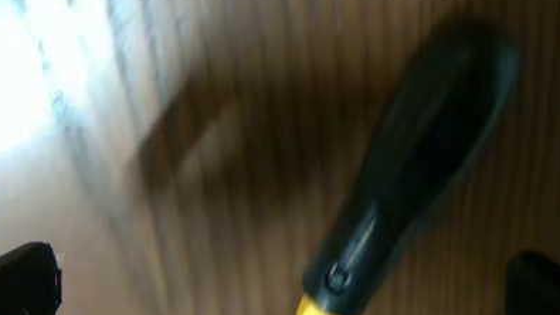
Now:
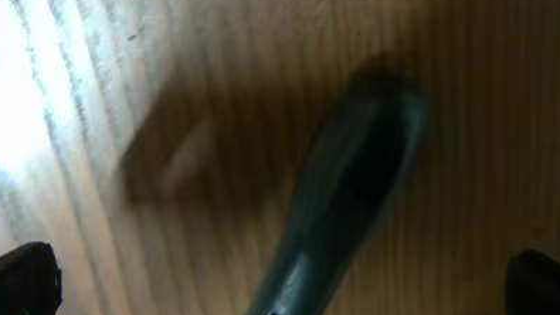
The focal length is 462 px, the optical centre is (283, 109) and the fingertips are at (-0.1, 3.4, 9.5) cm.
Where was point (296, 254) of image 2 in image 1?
[368, 207]
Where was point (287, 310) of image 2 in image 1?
[353, 264]
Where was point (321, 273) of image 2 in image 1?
[387, 230]
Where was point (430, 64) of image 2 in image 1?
[518, 18]
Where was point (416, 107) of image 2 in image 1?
[509, 55]
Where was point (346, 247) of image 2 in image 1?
[421, 202]
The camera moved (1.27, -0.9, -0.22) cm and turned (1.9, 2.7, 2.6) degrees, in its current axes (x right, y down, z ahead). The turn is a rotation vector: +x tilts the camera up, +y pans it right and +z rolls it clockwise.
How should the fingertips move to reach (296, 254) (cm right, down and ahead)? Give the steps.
Same point in image 1: (368, 207)
Lens distortion: small
Corrected for the turn = (368, 207) rotated by (-1.9, -2.7, -2.6) degrees = (351, 219)
Parallax in x = 351 − 296 = 55 px
Pixels from centre = 351 − 283 = 68 px
Depth = (focal length × move right − pixels from centre × move ahead) / parallax = (462 × 1.27 − 68 × (-0.22)) / 55 = (586.74 − (-14.96)) / 55 = 601.7 / 55 = 10.9 cm
Right of the camera = (x − centre x) × depth / focal length = (296 − 283) × 10.9 / 462 = 0.3 cm
Down from the camera = (y − centre y) × depth / focal length = (254 − 109) × 10.9 / 462 = 3.4 cm
From the fingertips = (right, down, depth) − fingertips = (0.3, 3.4, 10.9) − (-0.1, 3.4, 9.5) = (0.4, 0.0, 1.4) cm
Between the fingers? maybe
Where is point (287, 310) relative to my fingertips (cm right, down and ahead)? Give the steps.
Same point in image 1: (353, 264)
Lens distortion: small
Corrected for the turn = (353, 264) rotated by (-1.9, -2.7, -2.6) degrees = (339, 277)
Parallax in x = 339 − 287 = 52 px
Pixels from centre = 339 − 283 = 56 px
Depth = (focal length × move right − pixels from centre × move ahead) / parallax = (462 × 1.27 − 56 × (-0.22)) / 52 = (586.74 − (-12.32)) / 52 = 599.06 / 52 = 11.5 cm
Right of the camera = (x − centre x) × depth / focal length = (287 − 283) × 11.5 / 462 = 0.1 cm
Down from the camera = (y − centre y) × depth / focal length = (310 − 109) × 11.5 / 462 = 5.0 cm
From the fingertips = (right, down, depth) − fingertips = (0.1, 5.0, 11.5) − (-0.1, 3.4, 9.5) = (0.2, 1.6, 2.0) cm
Between the fingers? no
